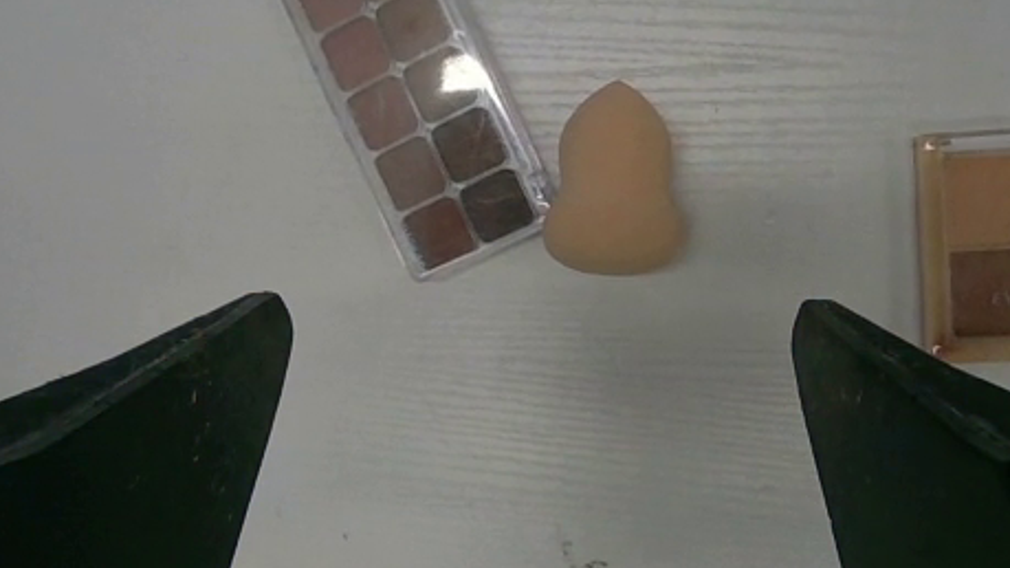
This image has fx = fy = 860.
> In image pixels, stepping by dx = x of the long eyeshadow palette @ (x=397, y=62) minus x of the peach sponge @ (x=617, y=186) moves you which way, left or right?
Left
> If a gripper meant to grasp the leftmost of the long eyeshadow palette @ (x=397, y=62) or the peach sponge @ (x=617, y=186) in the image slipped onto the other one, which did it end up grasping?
The peach sponge
